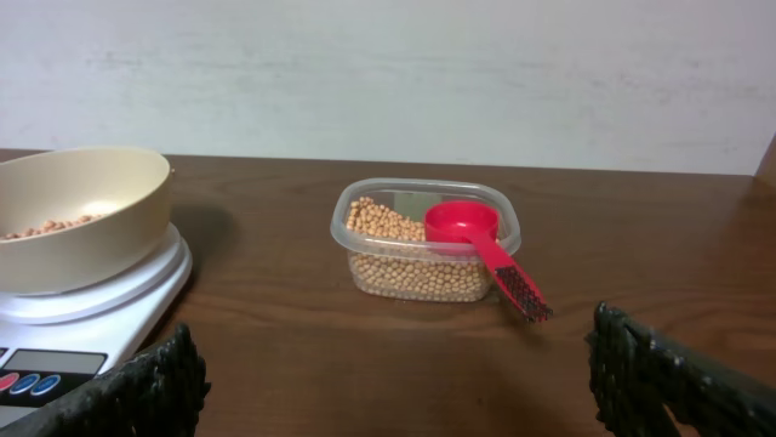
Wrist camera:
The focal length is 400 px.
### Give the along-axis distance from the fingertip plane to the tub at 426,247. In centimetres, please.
~19 cm

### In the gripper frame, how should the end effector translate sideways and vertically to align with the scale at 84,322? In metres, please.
Left: 0.23 m, then down: 0.12 m

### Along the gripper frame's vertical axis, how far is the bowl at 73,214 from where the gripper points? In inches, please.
Down: 3 in

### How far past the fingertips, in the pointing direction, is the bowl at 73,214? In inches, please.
~11 in

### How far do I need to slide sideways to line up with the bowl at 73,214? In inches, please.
Left: 12 in

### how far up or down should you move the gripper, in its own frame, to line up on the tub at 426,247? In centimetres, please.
Down: 8 cm

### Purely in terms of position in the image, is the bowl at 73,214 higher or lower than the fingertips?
Higher

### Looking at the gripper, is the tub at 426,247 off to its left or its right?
Right

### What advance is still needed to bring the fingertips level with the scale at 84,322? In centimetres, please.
~16 cm

